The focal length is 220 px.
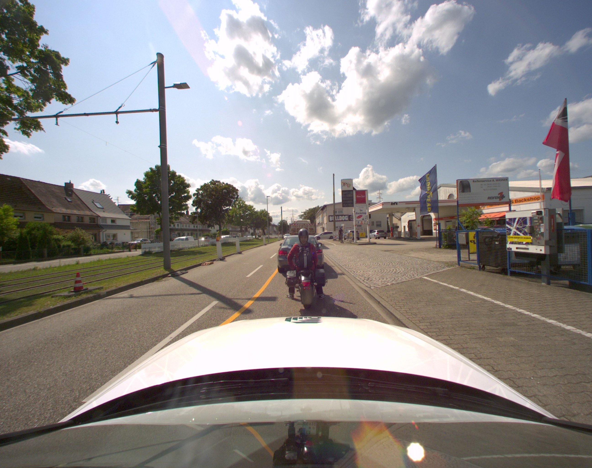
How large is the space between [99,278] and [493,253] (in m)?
14.4

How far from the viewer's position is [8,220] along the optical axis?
22339mm

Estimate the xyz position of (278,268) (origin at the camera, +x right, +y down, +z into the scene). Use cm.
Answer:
(-99, 158, 992)

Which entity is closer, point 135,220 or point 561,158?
point 561,158

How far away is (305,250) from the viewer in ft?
15.6

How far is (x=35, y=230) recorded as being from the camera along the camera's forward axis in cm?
2205

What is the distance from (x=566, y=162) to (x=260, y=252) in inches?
675

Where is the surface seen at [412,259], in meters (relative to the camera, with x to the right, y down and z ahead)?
(5.24, 1.24, 10.30)

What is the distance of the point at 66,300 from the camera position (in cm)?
548

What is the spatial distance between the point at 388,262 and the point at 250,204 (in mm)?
56844

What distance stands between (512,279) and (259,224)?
72654 millimetres

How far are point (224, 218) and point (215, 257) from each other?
1319 inches

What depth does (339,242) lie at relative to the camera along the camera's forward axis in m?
29.5

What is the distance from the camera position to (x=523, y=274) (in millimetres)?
6773

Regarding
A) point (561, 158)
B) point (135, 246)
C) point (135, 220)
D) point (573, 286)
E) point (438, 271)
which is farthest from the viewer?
point (135, 220)

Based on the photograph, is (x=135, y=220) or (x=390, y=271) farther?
(x=135, y=220)

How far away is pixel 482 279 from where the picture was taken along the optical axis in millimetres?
5903

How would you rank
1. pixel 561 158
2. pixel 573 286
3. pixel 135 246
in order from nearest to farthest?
1. pixel 573 286
2. pixel 561 158
3. pixel 135 246

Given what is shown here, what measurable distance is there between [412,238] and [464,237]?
950 inches

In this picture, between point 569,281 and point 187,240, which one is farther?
point 187,240

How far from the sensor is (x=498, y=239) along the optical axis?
6666 mm

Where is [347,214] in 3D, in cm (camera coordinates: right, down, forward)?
(1065, -405, 4962)

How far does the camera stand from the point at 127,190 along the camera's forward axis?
76.5 feet
